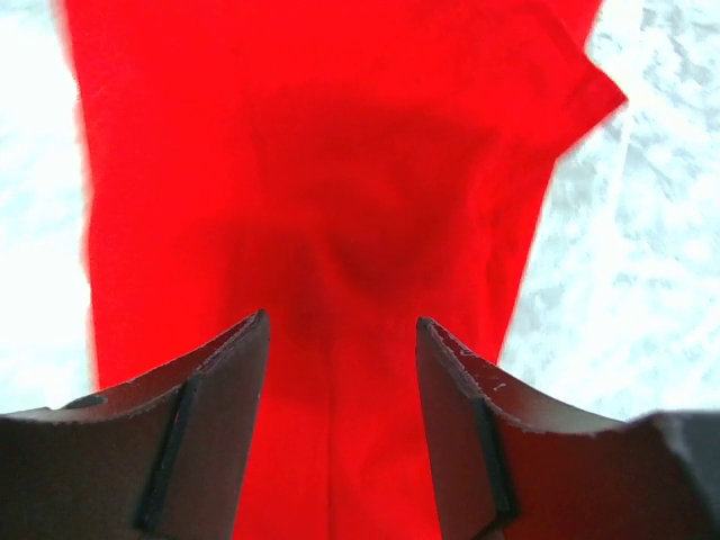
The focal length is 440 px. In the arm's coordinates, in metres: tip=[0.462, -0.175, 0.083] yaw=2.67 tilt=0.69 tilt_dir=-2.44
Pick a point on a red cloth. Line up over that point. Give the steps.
Red cloth: pixel (331, 163)
Going straight down, the gripper lands at: (306, 278)
Gap right in the picture ≈ 0.012 m
Gap up in the picture ≈ 0.052 m
Picture right, in the arm's axes = (cos(yaw), sin(yaw)) = (cos(2.67), sin(2.67)) = (-0.891, 0.454)
Picture up, in the arm's axes = (-sin(yaw), cos(yaw)) = (-0.454, -0.891)
Move = gap right × picture right + gap up × picture up = 0.012 × (-0.891, 0.454) + 0.052 × (-0.454, -0.891) = (-0.034, -0.041) m
Goal = tip + move = (0.462, -0.175) + (-0.034, -0.041) = (0.428, -0.216) m
Length of the move = √((-0.034)² + (-0.041)²) = 0.053 m
Already lined up (within 0.02 m)? 0.053 ≥ 0.02, so no
